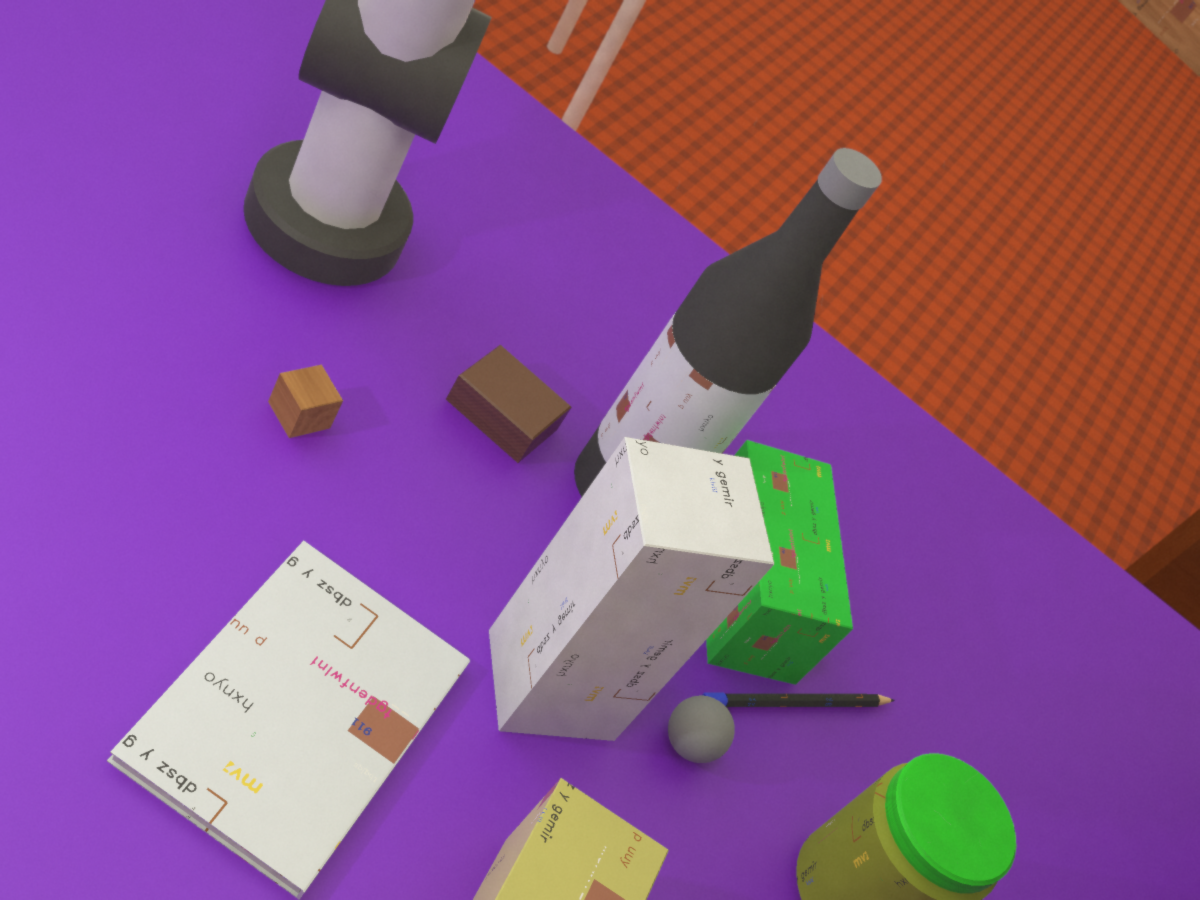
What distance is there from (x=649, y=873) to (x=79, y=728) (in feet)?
0.98

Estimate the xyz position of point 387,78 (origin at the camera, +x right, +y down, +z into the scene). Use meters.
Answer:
(-0.128, -0.224, 0.912)

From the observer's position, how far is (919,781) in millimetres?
830

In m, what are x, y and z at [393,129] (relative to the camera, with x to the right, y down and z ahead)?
(-0.131, -0.203, 0.956)

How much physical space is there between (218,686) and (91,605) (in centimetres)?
8.3

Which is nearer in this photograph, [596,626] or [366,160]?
[596,626]

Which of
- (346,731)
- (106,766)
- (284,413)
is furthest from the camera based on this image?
(284,413)

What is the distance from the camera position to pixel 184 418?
2.987 feet

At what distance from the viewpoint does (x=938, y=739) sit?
100.9cm

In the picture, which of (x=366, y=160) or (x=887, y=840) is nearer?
(x=887, y=840)

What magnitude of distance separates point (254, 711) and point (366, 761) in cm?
6.5

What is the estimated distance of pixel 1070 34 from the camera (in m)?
3.68

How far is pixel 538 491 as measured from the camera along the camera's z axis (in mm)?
994

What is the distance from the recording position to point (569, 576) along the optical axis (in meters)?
0.81

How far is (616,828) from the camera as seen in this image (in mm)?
769

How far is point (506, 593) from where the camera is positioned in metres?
0.93

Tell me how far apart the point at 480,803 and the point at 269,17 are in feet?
2.16
